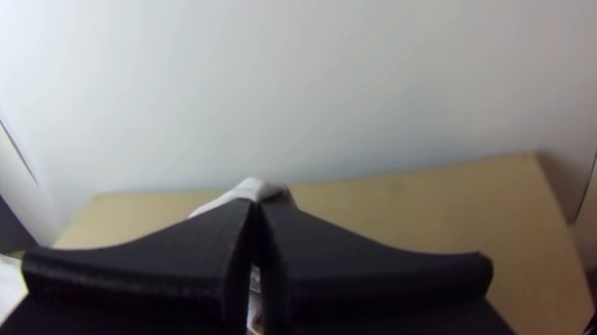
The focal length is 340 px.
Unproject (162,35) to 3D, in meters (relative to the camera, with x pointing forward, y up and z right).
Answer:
(0.600, 0.263, -0.272)

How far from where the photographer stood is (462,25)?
0.509 meters

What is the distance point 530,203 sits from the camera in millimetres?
495

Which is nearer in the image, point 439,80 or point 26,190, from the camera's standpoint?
point 439,80

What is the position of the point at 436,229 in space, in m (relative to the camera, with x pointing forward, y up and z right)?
(0.539, -0.111, 0.237)

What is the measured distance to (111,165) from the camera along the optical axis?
87.2 centimetres

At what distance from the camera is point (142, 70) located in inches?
25.95

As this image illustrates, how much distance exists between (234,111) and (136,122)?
0.273 meters

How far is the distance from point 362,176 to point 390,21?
0.346 m

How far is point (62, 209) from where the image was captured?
1.118 meters

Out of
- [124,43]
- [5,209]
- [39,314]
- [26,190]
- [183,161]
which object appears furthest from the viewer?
[5,209]

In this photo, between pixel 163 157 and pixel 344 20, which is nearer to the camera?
pixel 344 20

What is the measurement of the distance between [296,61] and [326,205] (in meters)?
0.287

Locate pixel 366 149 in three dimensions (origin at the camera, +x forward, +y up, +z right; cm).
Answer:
(70.3, 3.5, 14.5)

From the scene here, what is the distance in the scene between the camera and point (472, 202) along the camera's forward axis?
0.550 meters

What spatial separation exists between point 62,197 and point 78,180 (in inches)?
8.26

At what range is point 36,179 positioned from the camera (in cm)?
103.5

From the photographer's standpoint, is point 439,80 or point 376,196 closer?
point 439,80

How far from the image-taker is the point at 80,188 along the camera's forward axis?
985 mm

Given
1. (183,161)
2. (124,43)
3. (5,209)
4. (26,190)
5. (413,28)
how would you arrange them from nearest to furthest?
(413,28)
(124,43)
(183,161)
(26,190)
(5,209)

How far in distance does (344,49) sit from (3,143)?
1320mm

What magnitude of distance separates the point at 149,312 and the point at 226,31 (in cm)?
61.8

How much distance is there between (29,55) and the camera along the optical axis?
0.674 meters
